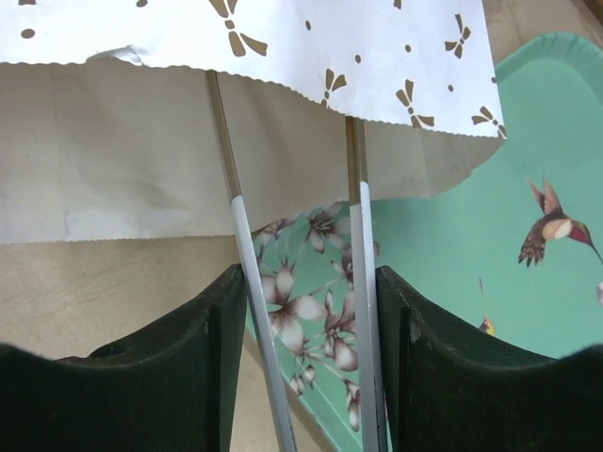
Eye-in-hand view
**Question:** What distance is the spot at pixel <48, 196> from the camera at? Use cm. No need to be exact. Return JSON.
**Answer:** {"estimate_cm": 20}

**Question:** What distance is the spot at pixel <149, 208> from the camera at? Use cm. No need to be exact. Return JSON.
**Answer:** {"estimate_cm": 22}

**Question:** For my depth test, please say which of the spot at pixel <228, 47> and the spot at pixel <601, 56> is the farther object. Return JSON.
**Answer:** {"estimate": "spot at pixel <601, 56>"}

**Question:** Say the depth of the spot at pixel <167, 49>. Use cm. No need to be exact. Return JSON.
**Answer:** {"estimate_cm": 10}

